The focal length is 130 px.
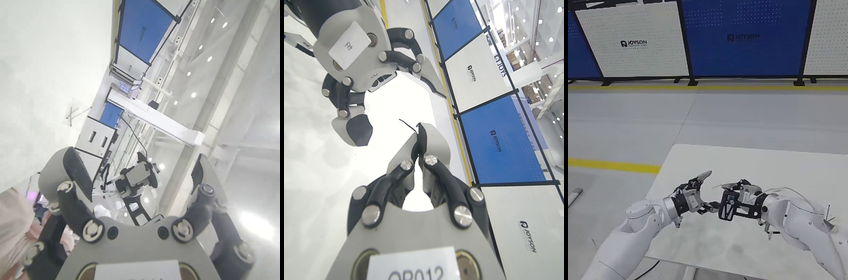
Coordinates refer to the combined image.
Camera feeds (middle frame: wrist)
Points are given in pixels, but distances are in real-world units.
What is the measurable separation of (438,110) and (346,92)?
1.957 meters

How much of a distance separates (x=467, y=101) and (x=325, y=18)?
2536mm

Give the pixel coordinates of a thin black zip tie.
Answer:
(408, 125)

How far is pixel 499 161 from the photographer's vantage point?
6.638 feet

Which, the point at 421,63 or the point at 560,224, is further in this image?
the point at 560,224

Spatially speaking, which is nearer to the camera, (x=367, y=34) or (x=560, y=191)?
(x=367, y=34)

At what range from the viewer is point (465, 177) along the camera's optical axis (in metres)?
2.083

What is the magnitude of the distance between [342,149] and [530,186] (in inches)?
84.91

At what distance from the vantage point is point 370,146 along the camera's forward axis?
298mm

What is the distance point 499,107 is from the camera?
2.016 metres

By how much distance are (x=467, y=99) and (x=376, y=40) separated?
8.269 feet

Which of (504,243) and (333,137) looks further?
(504,243)

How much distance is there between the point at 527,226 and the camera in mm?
1620

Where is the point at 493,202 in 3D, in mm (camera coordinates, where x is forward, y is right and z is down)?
(1887, 1058, 938)

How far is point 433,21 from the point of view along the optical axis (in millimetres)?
2801

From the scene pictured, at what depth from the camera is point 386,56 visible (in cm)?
11.0

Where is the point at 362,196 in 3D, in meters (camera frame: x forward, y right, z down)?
(0.069, -0.035, 0.032)

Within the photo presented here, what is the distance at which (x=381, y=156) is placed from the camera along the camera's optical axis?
314 mm
